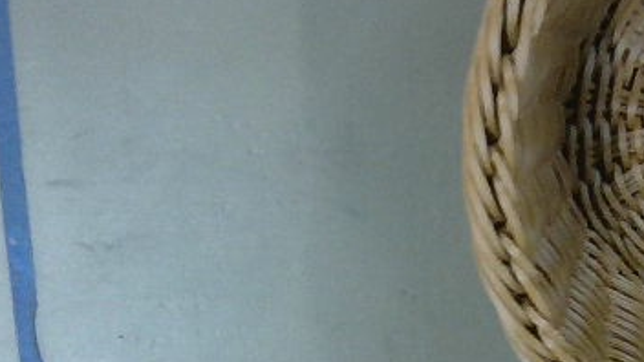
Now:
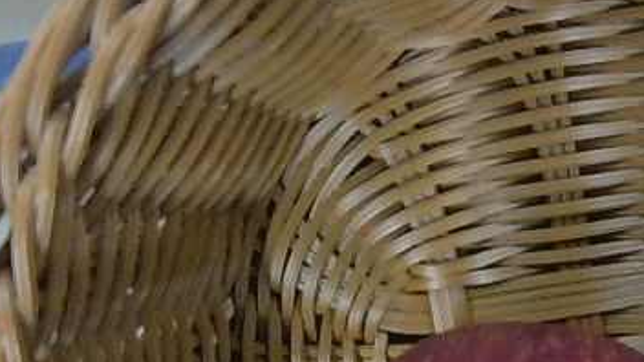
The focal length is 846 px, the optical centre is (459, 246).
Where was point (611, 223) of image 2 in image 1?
out of view
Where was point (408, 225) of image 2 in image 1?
out of view
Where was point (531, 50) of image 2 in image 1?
out of view
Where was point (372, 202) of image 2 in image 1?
out of view
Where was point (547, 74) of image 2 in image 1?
out of view
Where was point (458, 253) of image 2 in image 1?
out of view
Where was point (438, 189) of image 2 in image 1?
out of view
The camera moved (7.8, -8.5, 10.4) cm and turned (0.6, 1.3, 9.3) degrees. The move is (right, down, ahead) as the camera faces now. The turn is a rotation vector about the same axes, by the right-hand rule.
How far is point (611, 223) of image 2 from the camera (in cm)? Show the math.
In image 1: out of view, so can't triangulate
Estimated depth ~ 19.5 cm
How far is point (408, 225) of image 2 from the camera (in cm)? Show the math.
In image 1: out of view, so can't triangulate
Estimated depth ~ 19.5 cm
